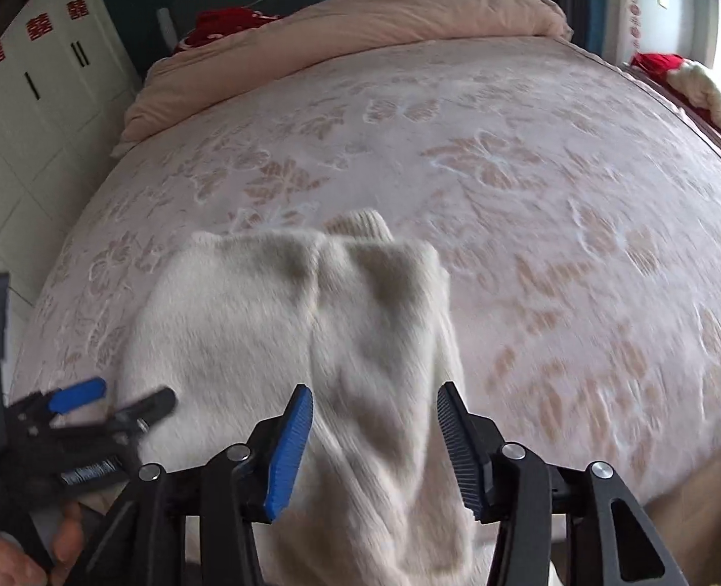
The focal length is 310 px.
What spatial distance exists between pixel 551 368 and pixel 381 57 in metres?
0.92

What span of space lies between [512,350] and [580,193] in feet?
0.79

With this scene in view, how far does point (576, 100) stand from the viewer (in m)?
0.46

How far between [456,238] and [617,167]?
32.4cm

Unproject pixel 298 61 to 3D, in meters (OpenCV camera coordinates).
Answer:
(-0.199, -0.729, 0.772)

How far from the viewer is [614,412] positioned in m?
0.18

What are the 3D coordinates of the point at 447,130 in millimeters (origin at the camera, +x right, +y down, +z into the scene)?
(128, -251, 421)

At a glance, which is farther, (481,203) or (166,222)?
(166,222)

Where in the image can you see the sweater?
(297, 340)

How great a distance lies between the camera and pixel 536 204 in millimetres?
310

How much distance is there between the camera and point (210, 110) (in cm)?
77.2

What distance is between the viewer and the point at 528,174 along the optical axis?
1.103 ft

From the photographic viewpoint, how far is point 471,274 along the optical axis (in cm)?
27.8

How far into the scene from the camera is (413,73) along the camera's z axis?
603 mm

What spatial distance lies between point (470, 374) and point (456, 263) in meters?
0.11

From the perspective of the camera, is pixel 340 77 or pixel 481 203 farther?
pixel 340 77

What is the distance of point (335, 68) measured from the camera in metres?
0.72

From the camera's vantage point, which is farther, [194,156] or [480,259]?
[194,156]

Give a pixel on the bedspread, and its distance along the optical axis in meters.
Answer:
[575, 202], 0.302 meters
